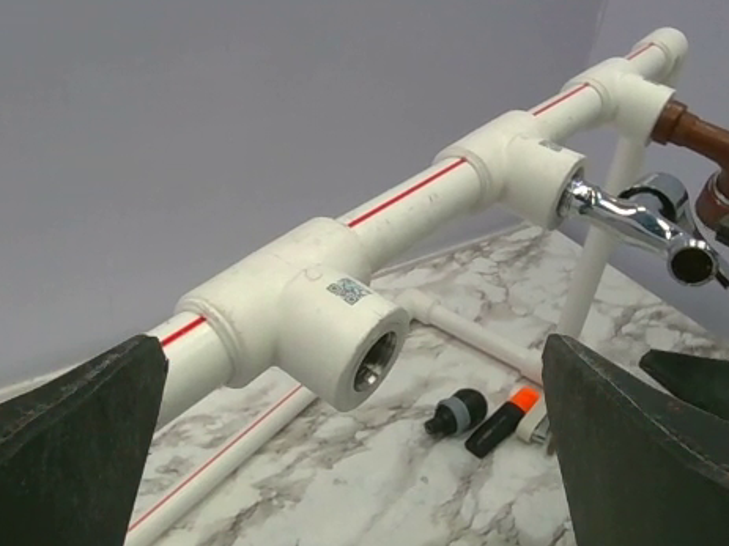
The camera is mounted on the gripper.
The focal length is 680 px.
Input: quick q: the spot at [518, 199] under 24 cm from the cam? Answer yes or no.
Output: No.
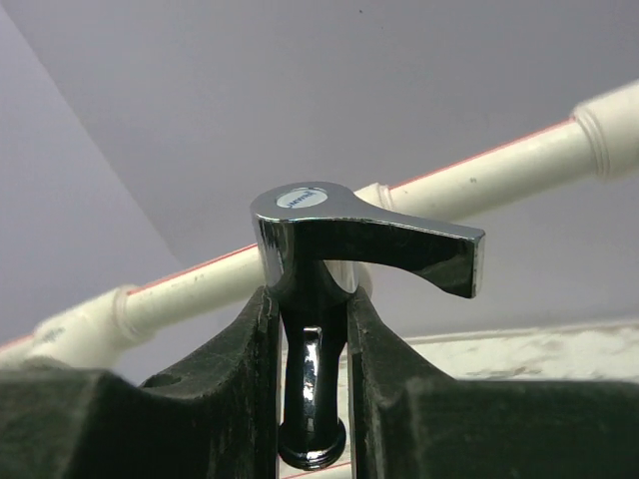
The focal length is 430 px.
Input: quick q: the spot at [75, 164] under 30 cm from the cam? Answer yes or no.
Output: No.
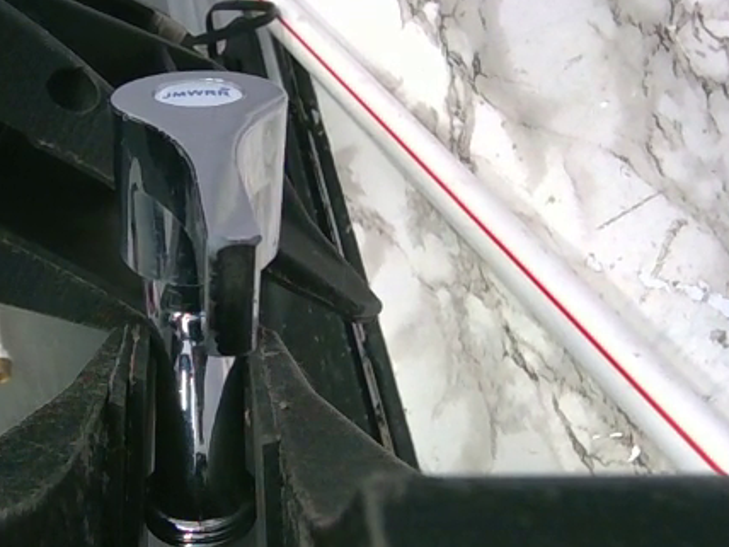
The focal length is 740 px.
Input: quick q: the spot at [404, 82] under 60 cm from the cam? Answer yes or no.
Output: Yes.
